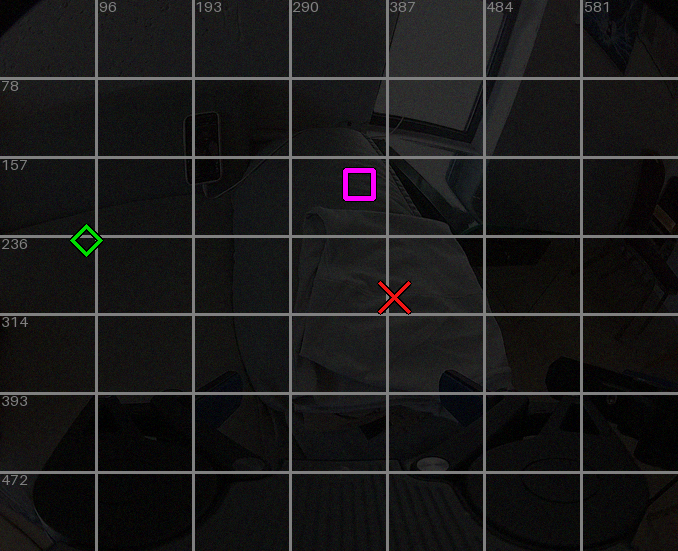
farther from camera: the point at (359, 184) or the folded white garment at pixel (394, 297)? point at (359, 184)
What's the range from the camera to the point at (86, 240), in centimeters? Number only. 44.9
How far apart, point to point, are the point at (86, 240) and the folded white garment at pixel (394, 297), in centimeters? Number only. 57.3
